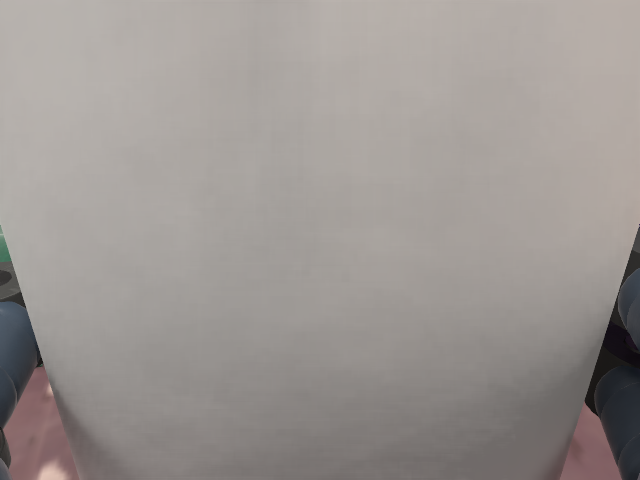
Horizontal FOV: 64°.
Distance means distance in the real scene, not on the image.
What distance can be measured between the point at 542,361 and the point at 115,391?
0.053 metres

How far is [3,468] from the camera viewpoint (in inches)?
2.72

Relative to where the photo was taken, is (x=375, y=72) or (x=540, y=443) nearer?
(x=375, y=72)

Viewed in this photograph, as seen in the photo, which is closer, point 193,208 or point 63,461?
point 193,208

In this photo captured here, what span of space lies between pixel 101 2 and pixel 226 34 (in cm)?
1.0

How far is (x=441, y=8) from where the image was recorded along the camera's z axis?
37 mm

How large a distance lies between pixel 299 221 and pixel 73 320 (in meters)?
0.034

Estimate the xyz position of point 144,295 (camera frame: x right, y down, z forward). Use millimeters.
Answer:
(-18, 6, 53)

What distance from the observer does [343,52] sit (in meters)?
0.038

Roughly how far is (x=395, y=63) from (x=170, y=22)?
1.7cm

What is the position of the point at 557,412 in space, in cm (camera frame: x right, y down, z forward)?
(3.4, 2.5, 7.3)

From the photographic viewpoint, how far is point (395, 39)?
0.124ft

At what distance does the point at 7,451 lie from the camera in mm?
85

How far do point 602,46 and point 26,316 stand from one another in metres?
0.104

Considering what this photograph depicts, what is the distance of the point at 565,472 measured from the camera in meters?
0.225

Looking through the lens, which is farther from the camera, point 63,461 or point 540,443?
point 63,461

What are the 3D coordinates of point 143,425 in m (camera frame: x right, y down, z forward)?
(-0.023, 0.024, 0.065)

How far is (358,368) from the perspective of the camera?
5.4 centimetres

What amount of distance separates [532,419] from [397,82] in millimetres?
52

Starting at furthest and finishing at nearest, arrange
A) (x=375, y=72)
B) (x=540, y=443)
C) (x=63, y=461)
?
(x=63, y=461) > (x=540, y=443) > (x=375, y=72)

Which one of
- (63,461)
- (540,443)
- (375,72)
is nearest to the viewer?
(375,72)

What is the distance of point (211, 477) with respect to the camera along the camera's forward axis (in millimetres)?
65

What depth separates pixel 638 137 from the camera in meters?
0.053
